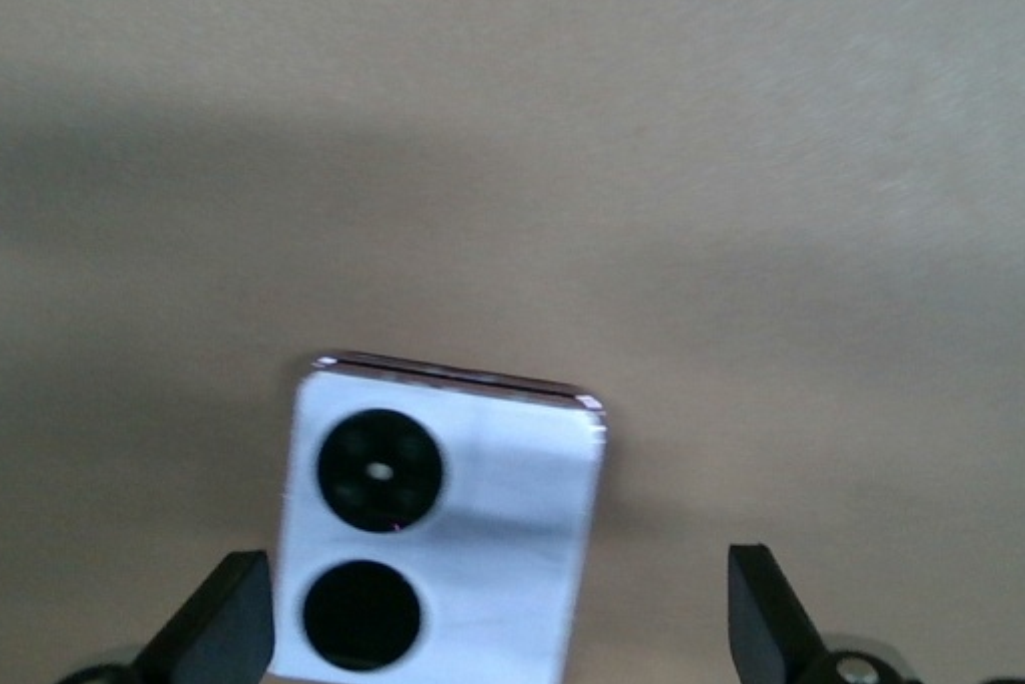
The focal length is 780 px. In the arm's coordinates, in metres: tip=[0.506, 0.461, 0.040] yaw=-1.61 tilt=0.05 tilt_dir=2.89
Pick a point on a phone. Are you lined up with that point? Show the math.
Phone: at (438, 566)
Spot straight below the gripper: (507, 516)
Gap right in the picture ≈ -0.018 m
Gap up in the picture ≈ -0.013 m
Picture right, in the arm's axes = (cos(yaw), sin(yaw)) = (cos(-1.61), sin(-1.61)) = (-0.039, -0.999)
Picture up, in the arm's axes = (-sin(yaw), cos(yaw)) = (0.999, -0.039)
Move = gap right × picture right + gap up × picture up = -0.018 × (-0.039, -0.999) + (-0.013) × (0.999, -0.039) = (-0.012, 0.018) m
New position = tip + move = (0.506, 0.461) + (-0.012, 0.018) = (0.494, 0.479) m
Length of the move = √((-0.012)² + 0.018²) = 0.022 m
Lined up (within 0.02 m)? 0.022 ≥ 0.02, so no
